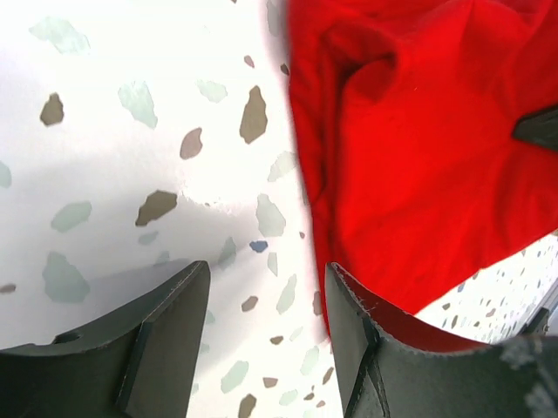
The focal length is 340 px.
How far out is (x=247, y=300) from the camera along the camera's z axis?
0.18m

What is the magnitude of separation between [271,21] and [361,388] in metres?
0.14

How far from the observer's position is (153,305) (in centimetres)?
9.4

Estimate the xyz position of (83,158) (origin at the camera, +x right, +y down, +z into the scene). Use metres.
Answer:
(-0.070, -0.018, 0.117)

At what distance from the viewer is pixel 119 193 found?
12.7 centimetres

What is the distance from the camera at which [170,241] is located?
0.471ft

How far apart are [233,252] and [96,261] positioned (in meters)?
0.06

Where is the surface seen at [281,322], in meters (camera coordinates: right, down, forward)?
(-0.002, 0.064, 0.197)

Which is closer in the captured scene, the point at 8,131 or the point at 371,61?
the point at 8,131

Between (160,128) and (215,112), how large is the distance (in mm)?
24

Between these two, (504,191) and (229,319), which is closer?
(229,319)

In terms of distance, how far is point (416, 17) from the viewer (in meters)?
0.16

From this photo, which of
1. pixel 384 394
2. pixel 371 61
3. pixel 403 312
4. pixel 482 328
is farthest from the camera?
pixel 482 328

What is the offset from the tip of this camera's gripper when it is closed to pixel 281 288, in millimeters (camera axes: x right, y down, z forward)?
(6, 19, 42)

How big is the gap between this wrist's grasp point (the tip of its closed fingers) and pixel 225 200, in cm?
3.6

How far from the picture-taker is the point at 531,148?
9.39 inches

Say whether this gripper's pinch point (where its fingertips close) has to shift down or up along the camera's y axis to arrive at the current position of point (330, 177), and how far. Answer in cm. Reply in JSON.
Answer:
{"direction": "up", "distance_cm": 4.2}

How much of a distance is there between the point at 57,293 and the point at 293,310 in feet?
0.40

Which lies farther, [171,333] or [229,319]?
[229,319]

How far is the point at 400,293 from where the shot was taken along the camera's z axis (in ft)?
0.75

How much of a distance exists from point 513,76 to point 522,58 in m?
0.01

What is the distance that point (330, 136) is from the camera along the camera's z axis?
0.540 feet

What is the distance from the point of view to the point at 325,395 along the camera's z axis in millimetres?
243

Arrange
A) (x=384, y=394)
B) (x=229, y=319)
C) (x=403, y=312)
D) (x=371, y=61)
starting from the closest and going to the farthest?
1. (x=384, y=394)
2. (x=403, y=312)
3. (x=371, y=61)
4. (x=229, y=319)

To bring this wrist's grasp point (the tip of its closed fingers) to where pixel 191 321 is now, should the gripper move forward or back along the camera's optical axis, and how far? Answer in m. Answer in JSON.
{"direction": "back", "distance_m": 0.032}

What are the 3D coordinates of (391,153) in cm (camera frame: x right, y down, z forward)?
(5.9, -3.2, 18.7)
